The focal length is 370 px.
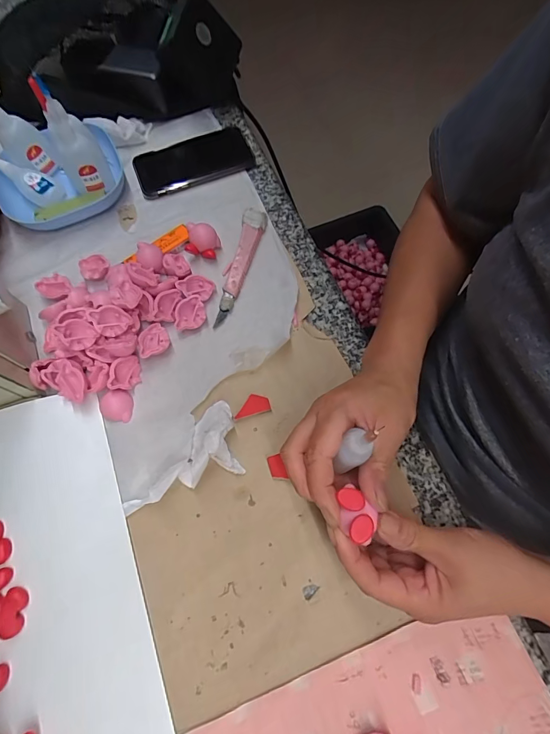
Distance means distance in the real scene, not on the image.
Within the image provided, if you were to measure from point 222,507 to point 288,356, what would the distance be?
5.72 inches

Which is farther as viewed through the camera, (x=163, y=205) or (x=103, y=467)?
(x=163, y=205)

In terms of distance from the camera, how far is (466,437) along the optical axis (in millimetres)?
338

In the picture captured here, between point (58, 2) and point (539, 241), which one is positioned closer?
point (539, 241)

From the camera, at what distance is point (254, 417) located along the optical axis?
337 mm

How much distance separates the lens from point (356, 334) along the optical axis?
1.197 ft

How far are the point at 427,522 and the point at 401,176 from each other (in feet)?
3.707

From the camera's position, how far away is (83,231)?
1.378 feet

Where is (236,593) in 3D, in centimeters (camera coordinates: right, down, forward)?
(-3.0, 17.5, 28.8)

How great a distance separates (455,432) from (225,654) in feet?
0.873

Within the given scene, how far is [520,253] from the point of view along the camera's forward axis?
25.1 cm

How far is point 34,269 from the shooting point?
0.399 meters

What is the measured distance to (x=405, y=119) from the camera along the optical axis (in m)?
1.010

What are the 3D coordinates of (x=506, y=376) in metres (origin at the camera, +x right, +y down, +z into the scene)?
(0.167, 0.007, 0.268)

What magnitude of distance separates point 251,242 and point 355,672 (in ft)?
1.258

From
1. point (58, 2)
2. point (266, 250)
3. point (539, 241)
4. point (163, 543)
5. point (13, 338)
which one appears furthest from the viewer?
point (58, 2)

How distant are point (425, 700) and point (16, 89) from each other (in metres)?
0.713

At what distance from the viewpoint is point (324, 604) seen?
0.283 m

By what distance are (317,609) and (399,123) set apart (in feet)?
3.782

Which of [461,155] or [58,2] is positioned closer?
[461,155]

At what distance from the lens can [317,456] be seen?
0.802 ft

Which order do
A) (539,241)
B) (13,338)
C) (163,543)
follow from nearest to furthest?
1. (539,241)
2. (163,543)
3. (13,338)

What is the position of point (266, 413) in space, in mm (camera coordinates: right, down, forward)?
(-7, 43, 339)
